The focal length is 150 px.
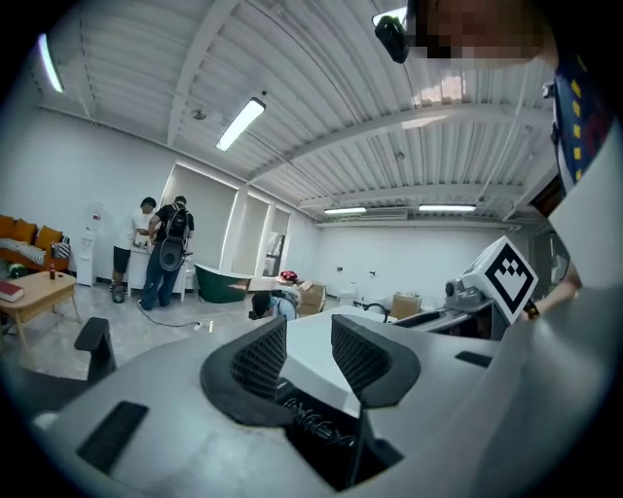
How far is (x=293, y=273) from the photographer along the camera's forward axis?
13.074 ft

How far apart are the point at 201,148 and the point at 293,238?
11.567ft

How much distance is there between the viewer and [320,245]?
5.578 metres

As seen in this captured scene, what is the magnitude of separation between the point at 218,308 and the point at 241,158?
303.1cm

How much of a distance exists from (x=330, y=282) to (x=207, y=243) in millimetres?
3987

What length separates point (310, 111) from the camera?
149.3cm

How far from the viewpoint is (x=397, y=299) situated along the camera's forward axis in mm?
3179

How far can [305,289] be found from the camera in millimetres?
3106

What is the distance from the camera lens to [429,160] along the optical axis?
1788mm

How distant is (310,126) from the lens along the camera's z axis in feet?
5.826

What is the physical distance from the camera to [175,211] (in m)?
1.659

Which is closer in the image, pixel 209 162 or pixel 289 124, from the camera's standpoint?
pixel 289 124

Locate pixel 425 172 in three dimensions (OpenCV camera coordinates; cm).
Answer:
(211.2, -133.6, 208.9)

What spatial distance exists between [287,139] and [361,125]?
1.184m

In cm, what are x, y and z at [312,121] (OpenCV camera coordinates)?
(4.6, -172.0, 165.6)

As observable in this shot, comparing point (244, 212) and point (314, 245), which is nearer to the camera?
point (244, 212)

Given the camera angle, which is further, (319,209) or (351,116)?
(319,209)
